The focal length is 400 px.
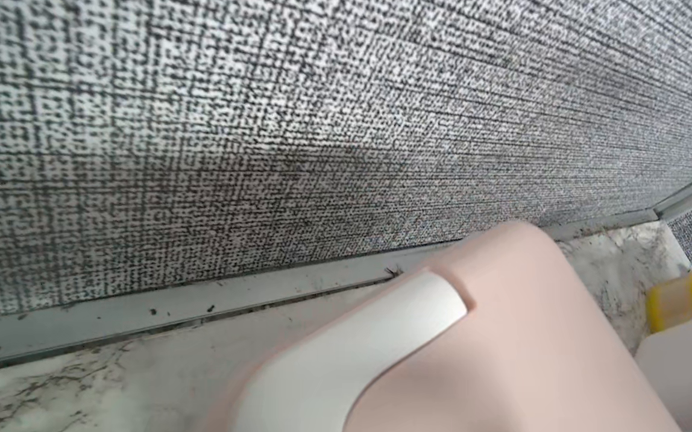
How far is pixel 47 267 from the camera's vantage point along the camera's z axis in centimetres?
20.4

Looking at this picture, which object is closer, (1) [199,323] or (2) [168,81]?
(2) [168,81]

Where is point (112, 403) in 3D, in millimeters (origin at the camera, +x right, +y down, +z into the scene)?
(-110, 84, 194)

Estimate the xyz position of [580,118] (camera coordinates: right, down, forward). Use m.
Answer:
(0.191, -0.073, 0.321)

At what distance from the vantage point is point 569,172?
405mm

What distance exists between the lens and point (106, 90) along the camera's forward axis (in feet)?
0.51

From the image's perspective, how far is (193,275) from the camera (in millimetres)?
258

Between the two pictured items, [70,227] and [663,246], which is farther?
[663,246]

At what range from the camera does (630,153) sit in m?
0.44

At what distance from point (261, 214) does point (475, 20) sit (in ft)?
0.50

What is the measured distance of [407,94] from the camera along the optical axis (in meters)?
0.22

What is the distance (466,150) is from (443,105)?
0.197ft

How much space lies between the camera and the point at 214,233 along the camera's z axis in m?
0.24

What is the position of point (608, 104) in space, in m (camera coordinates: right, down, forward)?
(0.214, -0.084, 0.320)

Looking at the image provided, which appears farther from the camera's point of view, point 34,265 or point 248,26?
point 34,265

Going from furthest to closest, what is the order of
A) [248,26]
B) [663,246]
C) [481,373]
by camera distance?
[663,246] → [248,26] → [481,373]

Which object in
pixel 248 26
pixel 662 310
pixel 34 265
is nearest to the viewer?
pixel 248 26

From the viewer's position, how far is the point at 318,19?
0.17 meters

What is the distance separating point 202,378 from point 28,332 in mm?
84

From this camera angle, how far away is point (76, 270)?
213 mm

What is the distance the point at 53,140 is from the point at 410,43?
0.497 feet

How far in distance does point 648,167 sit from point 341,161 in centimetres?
48.1

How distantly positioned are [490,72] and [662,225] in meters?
0.62
